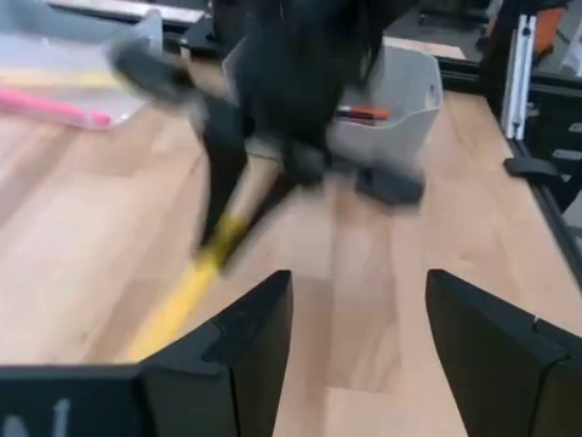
Is pixel [471, 418] in front of pixel [454, 123], as seen from the camera? Yes or no?
Yes.
How far is pixel [381, 204] from me, looking through this camera? Roughly is fine.
Around 35 centimetres.
What depth would a depth sensor at the camera report for pixel [123, 130]? Roughly is fine.
Around 41 centimetres.
Please determine how far apart pixel [471, 418] and pixel [123, 130] are. Roughly is fine.
Around 41 centimetres.
which of pixel [335, 215] and pixel [545, 130] does the camera see from farther away
Pixel [545, 130].
